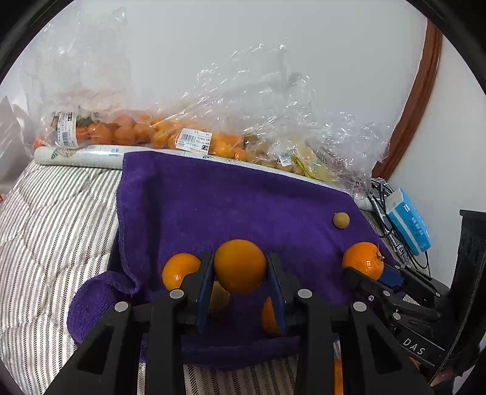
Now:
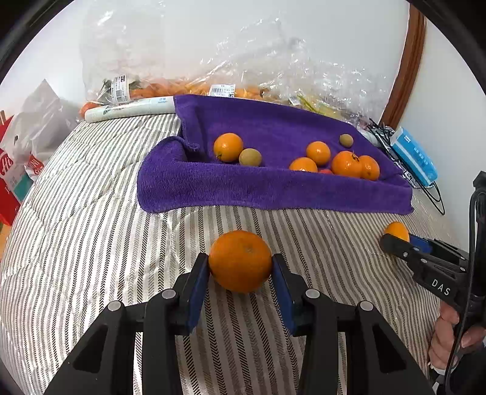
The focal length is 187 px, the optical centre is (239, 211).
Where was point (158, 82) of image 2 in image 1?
[120, 118]
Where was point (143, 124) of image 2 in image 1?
[89, 187]
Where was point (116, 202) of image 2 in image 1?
[55, 330]
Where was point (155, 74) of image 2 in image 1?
[119, 105]
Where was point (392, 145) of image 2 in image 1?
[388, 213]
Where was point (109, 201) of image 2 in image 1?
[49, 327]
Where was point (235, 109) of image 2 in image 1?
[205, 179]
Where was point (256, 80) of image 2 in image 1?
[240, 125]
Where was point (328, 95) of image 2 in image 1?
[326, 153]
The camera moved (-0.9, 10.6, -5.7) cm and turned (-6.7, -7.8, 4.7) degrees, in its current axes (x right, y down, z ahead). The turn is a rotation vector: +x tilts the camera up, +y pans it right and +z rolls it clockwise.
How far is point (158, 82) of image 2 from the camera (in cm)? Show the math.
In image 1: (120, 118)
Lens distortion: too large to triangulate
Depth ≈ 31.0 cm
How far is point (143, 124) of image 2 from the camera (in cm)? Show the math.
In image 1: (89, 187)
Lens distortion: too large to triangulate
Depth ≈ 26.1 cm
